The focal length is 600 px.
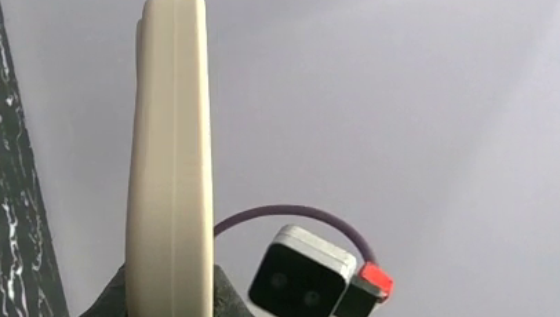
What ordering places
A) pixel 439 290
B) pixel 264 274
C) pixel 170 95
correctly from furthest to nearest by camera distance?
1. pixel 439 290
2. pixel 264 274
3. pixel 170 95

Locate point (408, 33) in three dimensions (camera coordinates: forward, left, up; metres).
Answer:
(0.790, -0.156, 0.154)

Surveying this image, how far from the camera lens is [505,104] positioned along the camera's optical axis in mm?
775

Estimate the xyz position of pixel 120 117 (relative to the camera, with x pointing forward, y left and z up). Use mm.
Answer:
(783, 214, 55)

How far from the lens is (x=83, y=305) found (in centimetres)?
74.2

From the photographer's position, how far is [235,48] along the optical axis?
79.2 centimetres

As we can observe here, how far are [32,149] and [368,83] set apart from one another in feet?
1.447

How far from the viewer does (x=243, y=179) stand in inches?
30.38

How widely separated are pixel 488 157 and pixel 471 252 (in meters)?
0.117

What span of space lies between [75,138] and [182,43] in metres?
0.719

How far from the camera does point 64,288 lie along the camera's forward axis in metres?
0.731

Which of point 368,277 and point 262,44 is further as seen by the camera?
point 262,44

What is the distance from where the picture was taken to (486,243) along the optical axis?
756 mm

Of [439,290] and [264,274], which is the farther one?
[439,290]

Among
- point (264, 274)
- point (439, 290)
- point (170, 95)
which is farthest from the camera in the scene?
point (439, 290)

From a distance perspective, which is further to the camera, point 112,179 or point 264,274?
point 112,179

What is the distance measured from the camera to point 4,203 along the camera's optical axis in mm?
616

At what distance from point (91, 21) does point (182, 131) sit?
766 mm

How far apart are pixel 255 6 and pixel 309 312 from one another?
1.895 ft

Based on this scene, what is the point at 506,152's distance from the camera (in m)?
0.768

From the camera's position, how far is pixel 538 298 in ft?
2.452

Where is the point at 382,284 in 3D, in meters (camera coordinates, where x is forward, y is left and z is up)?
(0.313, -0.051, -0.065)

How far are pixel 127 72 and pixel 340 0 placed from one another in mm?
290
